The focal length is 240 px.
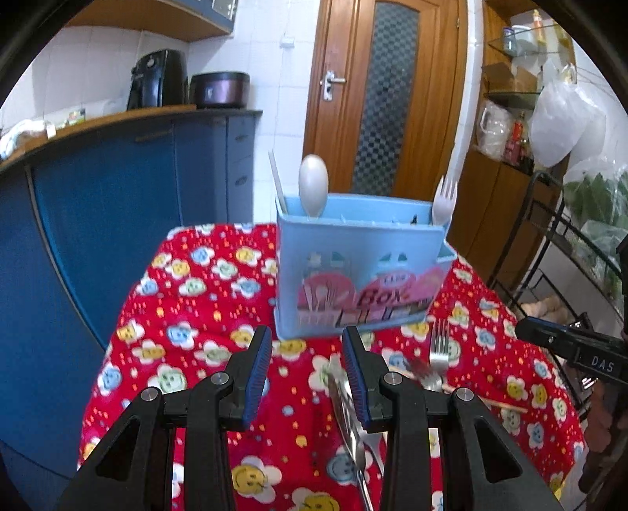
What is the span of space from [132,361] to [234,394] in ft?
0.653

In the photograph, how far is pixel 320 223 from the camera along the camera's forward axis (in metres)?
0.173

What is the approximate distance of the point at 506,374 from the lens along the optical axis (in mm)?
203

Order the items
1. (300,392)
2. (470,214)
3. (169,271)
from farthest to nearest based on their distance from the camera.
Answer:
(470,214), (169,271), (300,392)

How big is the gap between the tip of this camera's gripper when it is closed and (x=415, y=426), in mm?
83

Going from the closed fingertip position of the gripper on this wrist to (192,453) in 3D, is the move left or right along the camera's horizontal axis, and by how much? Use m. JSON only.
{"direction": "left", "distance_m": 0.030}

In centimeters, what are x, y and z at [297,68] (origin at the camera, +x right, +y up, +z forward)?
(-6.5, 109.7, 98.7)

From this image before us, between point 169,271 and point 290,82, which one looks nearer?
point 169,271

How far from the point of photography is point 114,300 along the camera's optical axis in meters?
0.452

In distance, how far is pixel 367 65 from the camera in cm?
92.3

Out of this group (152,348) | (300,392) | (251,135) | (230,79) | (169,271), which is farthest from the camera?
(251,135)

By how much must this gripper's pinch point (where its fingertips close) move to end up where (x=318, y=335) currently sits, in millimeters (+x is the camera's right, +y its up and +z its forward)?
(10, -34, 114)

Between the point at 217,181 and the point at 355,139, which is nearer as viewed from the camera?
the point at 217,181

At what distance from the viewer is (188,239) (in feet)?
1.267

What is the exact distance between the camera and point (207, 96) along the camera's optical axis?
0.848 metres

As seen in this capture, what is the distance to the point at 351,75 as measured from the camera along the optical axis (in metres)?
0.971

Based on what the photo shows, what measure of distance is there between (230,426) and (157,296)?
27.1 centimetres

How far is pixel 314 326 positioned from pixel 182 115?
716mm

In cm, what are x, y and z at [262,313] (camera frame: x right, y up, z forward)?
(-5.5, -5.2, 28.2)

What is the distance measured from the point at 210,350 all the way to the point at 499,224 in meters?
1.070

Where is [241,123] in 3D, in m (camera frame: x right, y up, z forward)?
(-0.332, 0.717, 1.004)

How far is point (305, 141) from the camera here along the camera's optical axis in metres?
1.223

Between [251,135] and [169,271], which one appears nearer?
[169,271]

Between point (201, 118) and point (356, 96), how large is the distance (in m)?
0.834

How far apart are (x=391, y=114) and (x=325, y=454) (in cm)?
143.3

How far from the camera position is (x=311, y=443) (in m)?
0.159

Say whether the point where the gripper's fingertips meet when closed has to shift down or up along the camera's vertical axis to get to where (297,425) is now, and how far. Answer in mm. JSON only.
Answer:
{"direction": "down", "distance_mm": 95}
